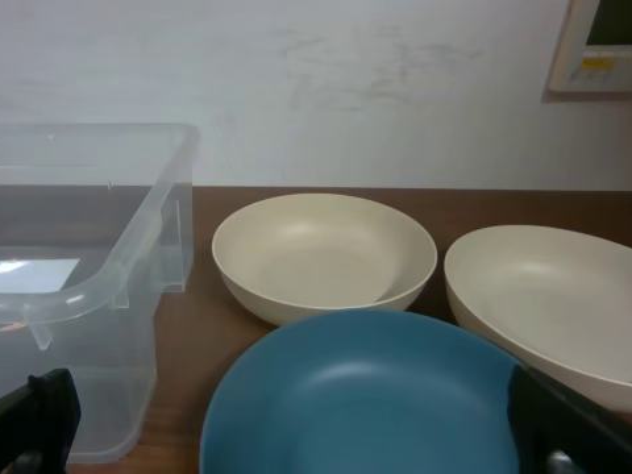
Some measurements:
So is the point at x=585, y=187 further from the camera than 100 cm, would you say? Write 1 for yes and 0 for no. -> 0
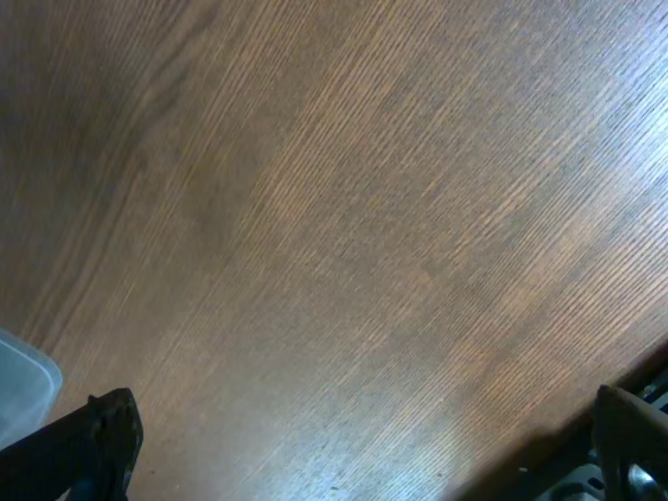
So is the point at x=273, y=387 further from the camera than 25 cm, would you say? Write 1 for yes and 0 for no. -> 1
